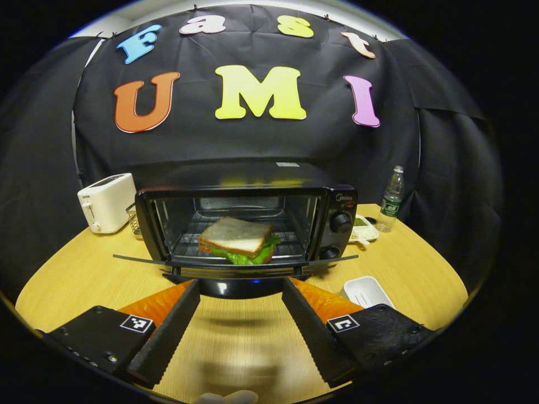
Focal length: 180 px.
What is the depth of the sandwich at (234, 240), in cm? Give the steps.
Actual size ≈ 12.7 cm
Endpoints: (200, 235), (275, 247)
Size in pixels = √((275 - 200)² + (247 - 235)²) = 76 px
Distance from the camera = focal length · actual size / size in pixels = 180 · 12.7 / 76 = 30.1 cm
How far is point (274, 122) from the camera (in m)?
0.556
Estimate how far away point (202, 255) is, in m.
0.301
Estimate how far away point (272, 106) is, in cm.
53.6
